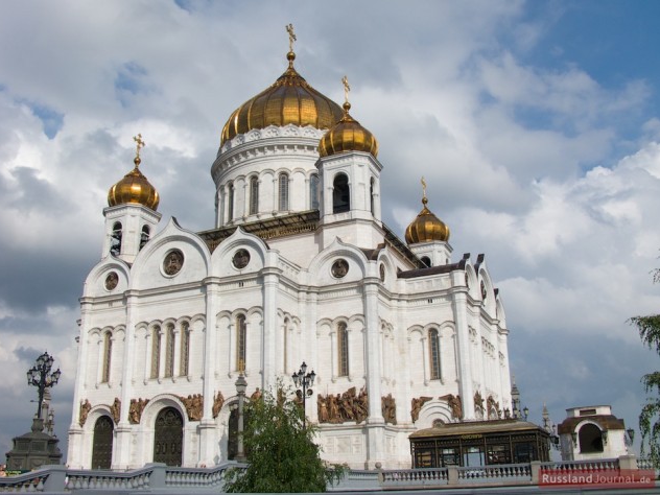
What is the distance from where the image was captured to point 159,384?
32057mm

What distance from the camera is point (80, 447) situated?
3312 centimetres

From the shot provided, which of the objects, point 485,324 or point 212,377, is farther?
point 485,324

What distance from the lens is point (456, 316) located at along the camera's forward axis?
32567mm

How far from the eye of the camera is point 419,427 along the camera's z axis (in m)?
31.7

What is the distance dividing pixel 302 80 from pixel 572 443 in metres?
26.0

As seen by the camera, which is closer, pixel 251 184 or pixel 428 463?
pixel 428 463

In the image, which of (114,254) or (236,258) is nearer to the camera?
(236,258)

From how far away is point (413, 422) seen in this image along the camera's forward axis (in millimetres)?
31815

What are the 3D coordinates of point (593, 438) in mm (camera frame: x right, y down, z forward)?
(14229, 10284, 39198)

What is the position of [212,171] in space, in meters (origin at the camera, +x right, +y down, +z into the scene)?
(-7.02, -4.53, 43.40)

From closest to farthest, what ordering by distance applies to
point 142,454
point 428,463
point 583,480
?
1. point 583,480
2. point 428,463
3. point 142,454

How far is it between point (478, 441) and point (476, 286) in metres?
12.1

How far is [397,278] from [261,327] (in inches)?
288

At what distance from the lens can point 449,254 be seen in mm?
44880

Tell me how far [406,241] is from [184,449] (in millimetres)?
20228

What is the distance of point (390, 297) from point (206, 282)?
8.39 m

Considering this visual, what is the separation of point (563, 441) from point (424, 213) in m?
15.4

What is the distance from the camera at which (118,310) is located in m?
34.6

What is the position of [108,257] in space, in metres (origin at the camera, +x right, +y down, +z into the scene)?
(-10.95, 0.49, 35.84)

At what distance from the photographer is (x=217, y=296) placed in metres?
32.0

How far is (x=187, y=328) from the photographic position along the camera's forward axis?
107 ft

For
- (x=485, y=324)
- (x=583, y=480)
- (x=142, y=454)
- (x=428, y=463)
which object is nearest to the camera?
(x=583, y=480)
